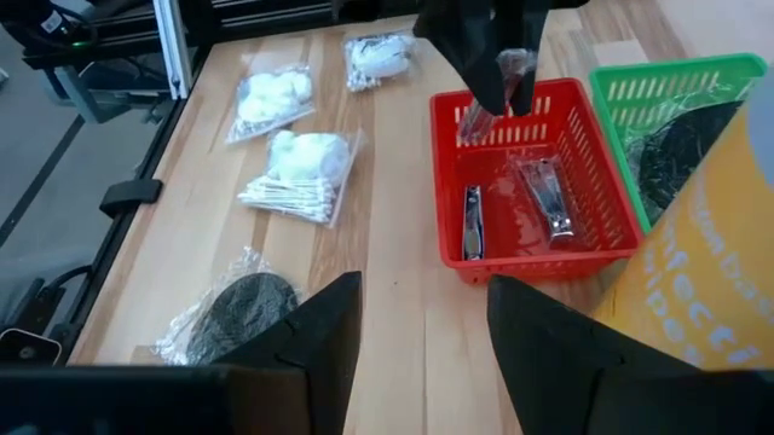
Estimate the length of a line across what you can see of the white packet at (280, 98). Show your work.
Real size ≈ 8.3 cm
Edges: (235, 111), (313, 90)
Size in the image = √((313 − 235)² + (111 − 90)²) = 81 px
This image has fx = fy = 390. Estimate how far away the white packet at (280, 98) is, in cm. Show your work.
Depth = focal length × real size / size in the image = 390 × 8.3 / 81 = 40.0 cm
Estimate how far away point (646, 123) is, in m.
0.30
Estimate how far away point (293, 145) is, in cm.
35.4
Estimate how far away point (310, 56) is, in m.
0.47
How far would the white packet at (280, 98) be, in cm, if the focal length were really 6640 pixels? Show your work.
Depth = focal length × real size / size in the image = 6640 × 8.3 / 81 = 680.4 cm
